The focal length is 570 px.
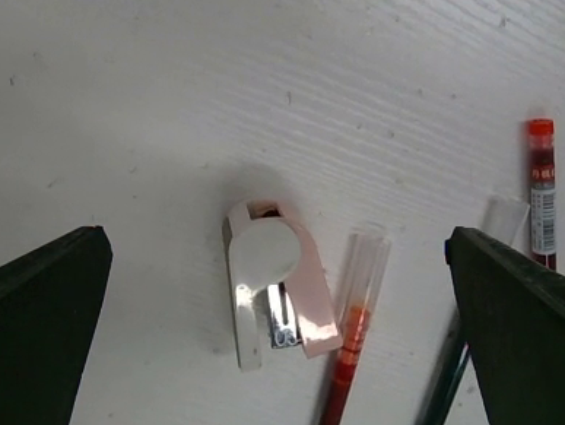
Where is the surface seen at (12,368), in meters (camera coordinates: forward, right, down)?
(0.105, -0.048, 0.028)

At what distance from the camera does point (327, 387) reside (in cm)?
25.7

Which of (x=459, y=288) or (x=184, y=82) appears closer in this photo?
(x=459, y=288)

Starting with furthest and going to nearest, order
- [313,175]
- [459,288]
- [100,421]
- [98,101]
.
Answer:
[100,421] > [313,175] > [98,101] > [459,288]

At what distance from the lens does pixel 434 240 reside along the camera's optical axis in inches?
9.50

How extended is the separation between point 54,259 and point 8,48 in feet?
0.358

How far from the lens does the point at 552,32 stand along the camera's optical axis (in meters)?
0.219

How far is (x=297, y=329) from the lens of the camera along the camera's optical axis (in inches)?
8.76

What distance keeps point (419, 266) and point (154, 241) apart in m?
0.111

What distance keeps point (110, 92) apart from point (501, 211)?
0.165m

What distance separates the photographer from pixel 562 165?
0.239 meters

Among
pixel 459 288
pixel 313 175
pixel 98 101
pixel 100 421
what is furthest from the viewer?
pixel 100 421

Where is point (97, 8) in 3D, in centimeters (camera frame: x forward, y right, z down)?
(19.4, -6.4, -7.0)

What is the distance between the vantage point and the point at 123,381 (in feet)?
0.794

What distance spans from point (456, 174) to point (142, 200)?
126 millimetres

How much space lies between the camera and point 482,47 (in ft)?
0.713

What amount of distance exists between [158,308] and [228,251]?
4.7cm

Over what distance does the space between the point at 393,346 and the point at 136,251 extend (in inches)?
4.67

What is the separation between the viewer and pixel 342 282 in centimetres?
24.1

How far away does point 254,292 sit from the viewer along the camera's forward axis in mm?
211

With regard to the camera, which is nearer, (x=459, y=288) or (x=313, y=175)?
(x=459, y=288)

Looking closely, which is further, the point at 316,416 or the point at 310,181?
the point at 316,416

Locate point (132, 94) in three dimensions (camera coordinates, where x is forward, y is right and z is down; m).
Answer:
(0.205, -0.054, -0.043)
